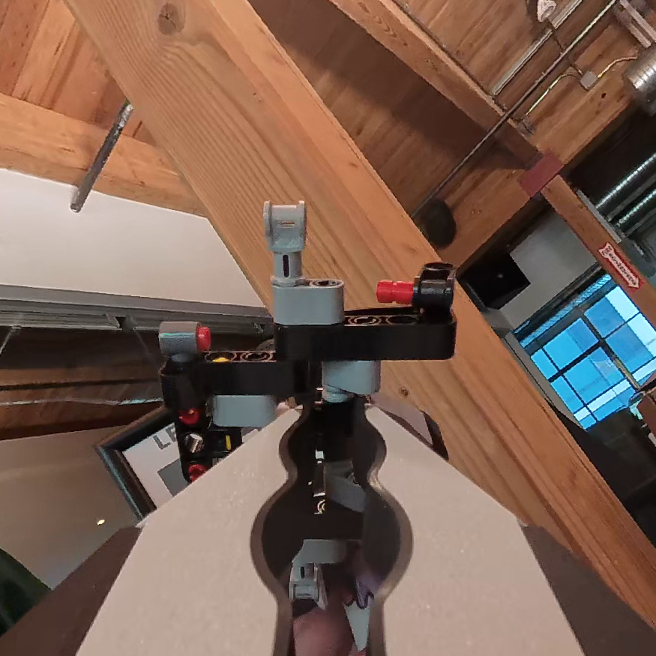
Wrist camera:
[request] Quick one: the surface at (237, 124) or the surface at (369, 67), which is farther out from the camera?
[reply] surface at (369, 67)
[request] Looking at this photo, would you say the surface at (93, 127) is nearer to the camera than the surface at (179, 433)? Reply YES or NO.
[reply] NO.
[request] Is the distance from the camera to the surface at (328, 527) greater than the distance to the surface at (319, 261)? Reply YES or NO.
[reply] NO.
